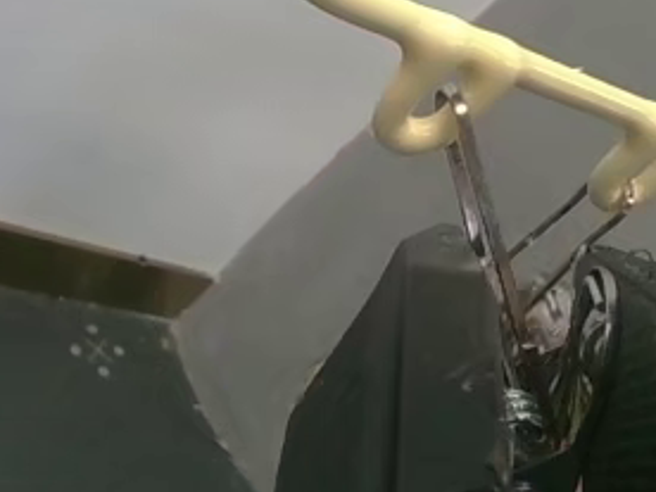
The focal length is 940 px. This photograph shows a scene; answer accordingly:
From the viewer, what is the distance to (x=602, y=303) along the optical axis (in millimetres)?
87

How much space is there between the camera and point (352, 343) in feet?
0.249

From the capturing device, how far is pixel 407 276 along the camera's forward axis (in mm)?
79

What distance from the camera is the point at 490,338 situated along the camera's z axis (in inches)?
2.87

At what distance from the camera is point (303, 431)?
7.6 cm

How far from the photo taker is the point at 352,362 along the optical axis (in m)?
0.073

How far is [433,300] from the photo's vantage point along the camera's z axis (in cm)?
7.6
